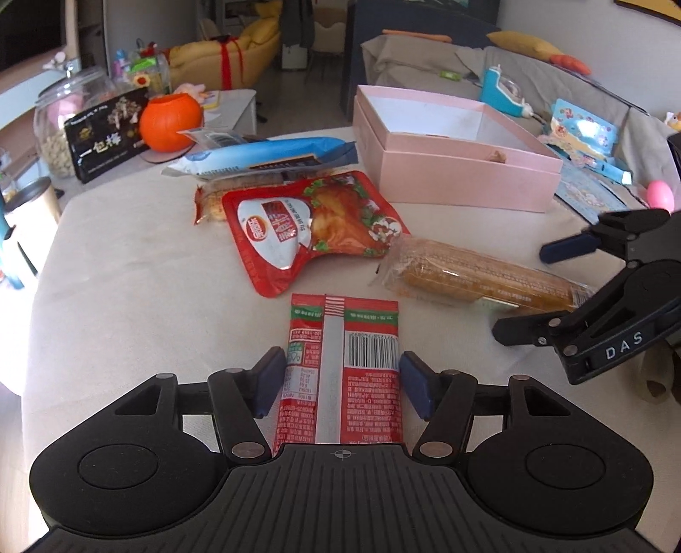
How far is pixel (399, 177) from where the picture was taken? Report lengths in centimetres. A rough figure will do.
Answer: about 26cm
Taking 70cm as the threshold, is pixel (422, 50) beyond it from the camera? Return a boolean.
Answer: true
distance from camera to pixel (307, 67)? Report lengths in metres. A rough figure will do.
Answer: about 3.05m
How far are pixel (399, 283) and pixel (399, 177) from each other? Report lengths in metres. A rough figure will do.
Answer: about 0.11m
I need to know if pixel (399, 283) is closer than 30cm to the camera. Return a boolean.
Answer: true
